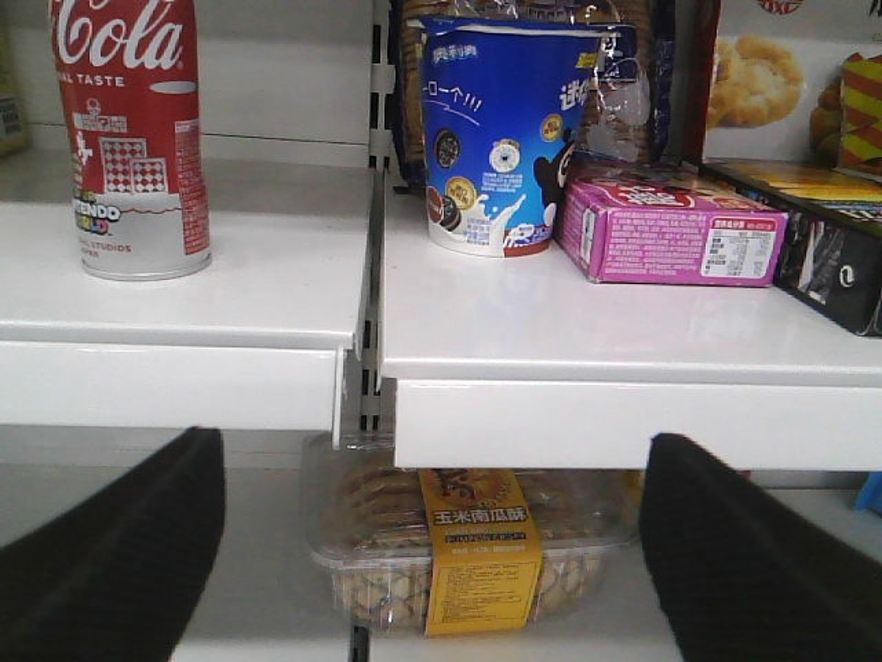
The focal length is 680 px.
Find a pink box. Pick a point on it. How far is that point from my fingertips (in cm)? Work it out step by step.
Where the fingertips would meet: at (443, 482), depth ≈ 12.0 cm
Pink box: at (636, 224), depth ≈ 30.1 cm
Forward = object depth - fingertip depth = 30.1 - 12.0 = 18.1 cm
Right of the fingertips ≈ 8.5 cm
Down from the fingertips ≈ -6.9 cm
Distance = sqrt(forward^2 + right^2 + down^2) = sqrt(18.1^2 + 8.5^2 + (-6.9)^2) = 21.2 cm
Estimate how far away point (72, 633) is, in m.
0.072
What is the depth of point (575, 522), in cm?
48.2
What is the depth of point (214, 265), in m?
0.309
